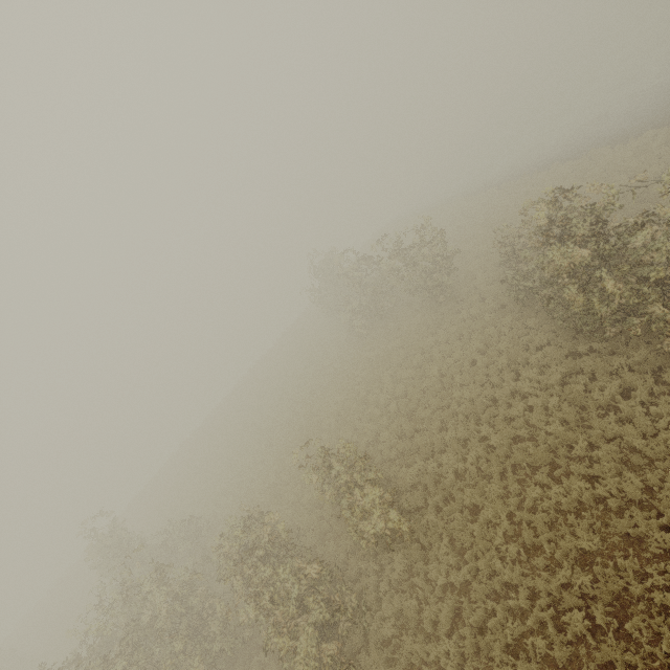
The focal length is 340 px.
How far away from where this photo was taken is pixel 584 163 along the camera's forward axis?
21.5m

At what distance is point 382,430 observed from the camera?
17.4 m

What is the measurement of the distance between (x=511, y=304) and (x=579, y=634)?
516 inches

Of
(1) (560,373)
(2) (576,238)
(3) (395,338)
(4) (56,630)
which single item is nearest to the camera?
(2) (576,238)

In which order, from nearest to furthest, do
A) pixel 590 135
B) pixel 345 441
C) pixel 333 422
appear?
pixel 345 441 < pixel 333 422 < pixel 590 135

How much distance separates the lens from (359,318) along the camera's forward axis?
26297mm

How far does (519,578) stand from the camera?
941 centimetres

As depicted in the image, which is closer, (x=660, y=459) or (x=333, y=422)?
(x=660, y=459)

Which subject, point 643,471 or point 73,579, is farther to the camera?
point 73,579

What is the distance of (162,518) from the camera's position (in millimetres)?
28812

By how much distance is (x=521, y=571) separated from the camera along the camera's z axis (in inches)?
376

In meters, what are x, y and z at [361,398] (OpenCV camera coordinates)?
(1.60, 3.80, 20.12)

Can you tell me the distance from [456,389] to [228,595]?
49.0 ft

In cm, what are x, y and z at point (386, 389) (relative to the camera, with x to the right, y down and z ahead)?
(297, 315, 1920)

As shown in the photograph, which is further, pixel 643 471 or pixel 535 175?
pixel 535 175

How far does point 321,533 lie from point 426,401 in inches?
311

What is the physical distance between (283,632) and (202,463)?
23.2 meters

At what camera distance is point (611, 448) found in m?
9.80

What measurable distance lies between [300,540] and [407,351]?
38.0 ft

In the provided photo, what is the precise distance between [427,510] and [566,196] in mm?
11630

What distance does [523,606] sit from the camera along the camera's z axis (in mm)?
8773

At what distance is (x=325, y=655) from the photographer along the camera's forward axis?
397 inches

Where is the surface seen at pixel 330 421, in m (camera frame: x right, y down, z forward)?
(-0.30, 5.43, 21.05)
